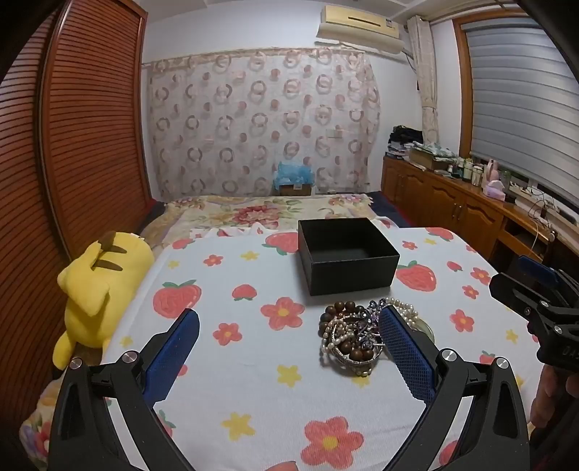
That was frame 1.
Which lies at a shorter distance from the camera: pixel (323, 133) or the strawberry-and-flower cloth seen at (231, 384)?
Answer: strawberry-and-flower cloth seen at (231, 384)
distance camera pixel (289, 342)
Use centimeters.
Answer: 23.8
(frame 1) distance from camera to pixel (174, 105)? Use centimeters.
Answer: 160.8
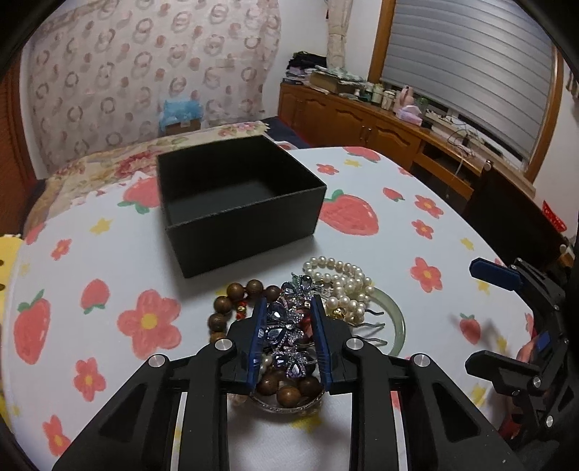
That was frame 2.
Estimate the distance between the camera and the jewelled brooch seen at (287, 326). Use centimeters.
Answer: 12.2
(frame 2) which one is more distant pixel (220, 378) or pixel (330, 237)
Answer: pixel (330, 237)
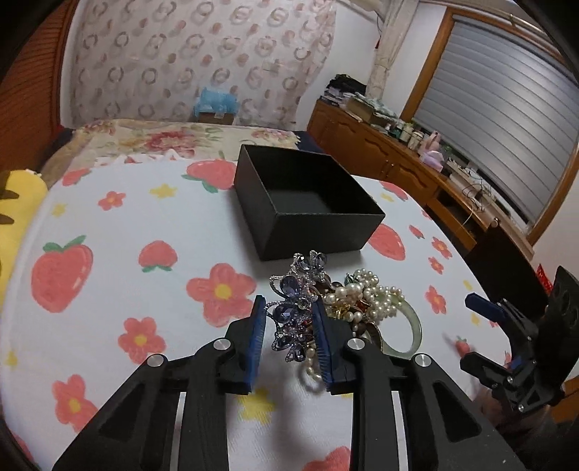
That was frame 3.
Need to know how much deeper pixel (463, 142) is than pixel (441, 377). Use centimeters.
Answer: 113.8
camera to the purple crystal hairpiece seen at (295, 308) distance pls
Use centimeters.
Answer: 12.3
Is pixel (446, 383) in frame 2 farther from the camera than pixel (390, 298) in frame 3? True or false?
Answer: false
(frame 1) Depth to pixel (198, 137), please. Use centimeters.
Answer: 182.2
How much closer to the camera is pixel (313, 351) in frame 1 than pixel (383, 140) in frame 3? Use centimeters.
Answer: 115.4
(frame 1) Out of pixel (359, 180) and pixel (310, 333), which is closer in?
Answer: pixel (310, 333)
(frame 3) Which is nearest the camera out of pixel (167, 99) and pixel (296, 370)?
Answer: pixel (296, 370)
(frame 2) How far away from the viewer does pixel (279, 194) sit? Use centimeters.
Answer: 24.5
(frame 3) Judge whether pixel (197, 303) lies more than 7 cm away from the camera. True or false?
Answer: true
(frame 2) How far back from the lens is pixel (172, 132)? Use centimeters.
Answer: 141.6
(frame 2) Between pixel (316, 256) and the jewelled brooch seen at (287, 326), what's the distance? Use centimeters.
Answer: 9.0
